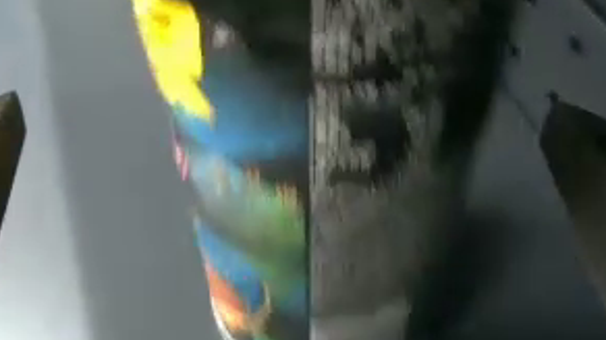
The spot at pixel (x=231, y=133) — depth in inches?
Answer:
Roughly 4.3 inches
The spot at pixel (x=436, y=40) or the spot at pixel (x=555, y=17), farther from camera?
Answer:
The spot at pixel (x=555, y=17)
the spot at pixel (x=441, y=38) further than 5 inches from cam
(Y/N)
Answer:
N
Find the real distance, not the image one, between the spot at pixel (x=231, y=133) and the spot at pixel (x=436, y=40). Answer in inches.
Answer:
Roughly 1.4 inches
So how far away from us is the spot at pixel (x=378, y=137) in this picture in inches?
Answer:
Roughly 4.3 inches
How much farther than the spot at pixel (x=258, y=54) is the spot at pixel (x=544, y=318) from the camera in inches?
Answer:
Roughly 5.0 inches
